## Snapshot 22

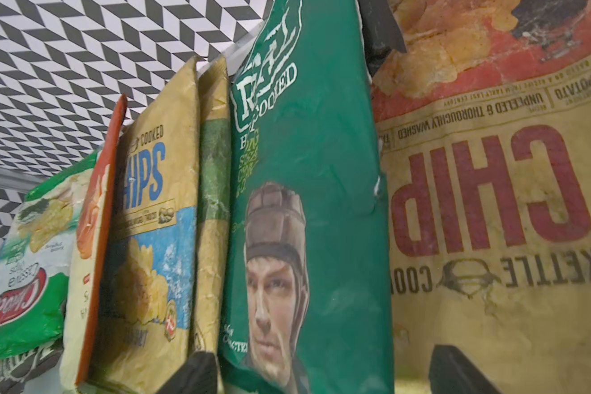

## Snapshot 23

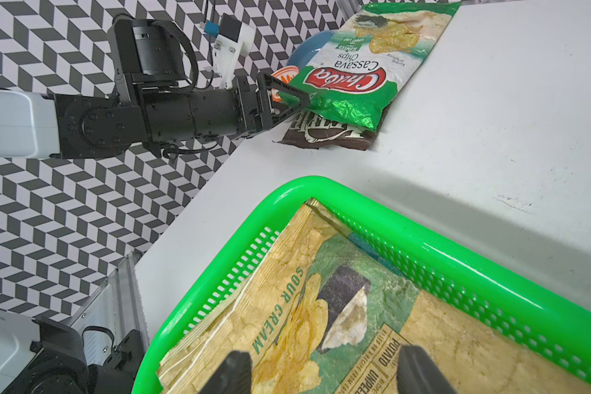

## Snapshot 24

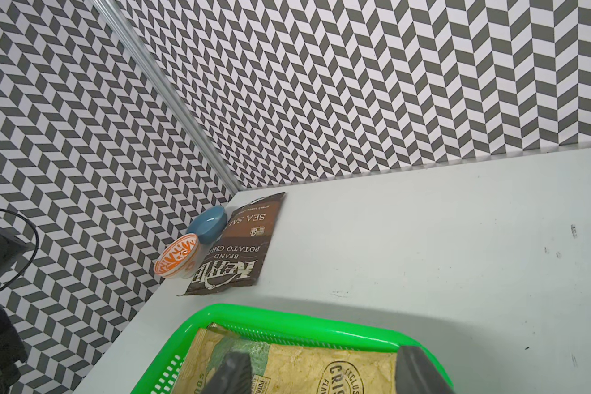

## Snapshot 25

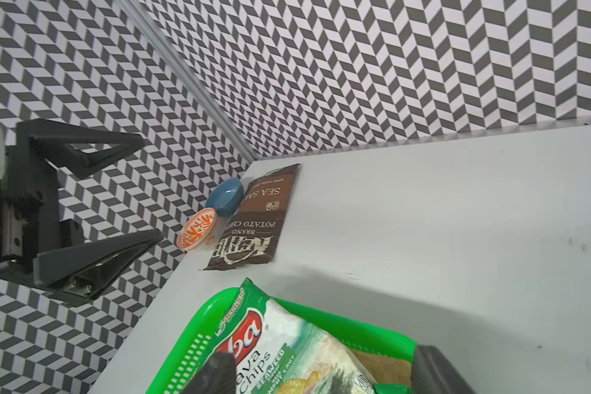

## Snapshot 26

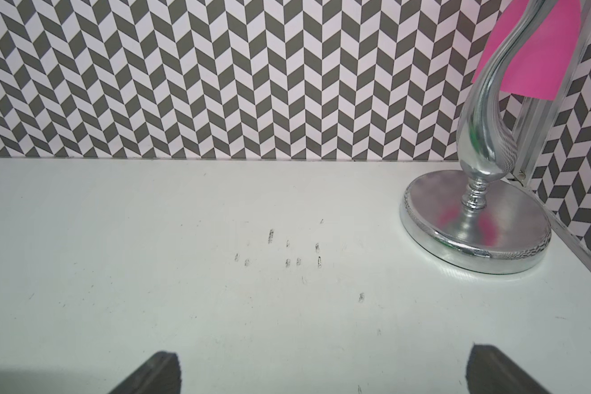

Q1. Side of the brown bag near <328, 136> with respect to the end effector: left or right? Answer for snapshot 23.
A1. Right.

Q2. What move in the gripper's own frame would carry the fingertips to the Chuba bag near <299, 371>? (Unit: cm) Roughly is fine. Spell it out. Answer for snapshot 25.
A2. Zero centimetres to the left, twenty centimetres down, thirteen centimetres forward.

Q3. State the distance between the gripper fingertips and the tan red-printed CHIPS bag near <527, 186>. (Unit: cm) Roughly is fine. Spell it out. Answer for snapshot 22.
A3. Twelve centimetres.

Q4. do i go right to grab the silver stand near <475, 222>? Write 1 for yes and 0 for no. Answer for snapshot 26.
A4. 1

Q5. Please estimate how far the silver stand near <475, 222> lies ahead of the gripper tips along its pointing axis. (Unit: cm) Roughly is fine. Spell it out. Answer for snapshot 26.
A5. Twenty centimetres.

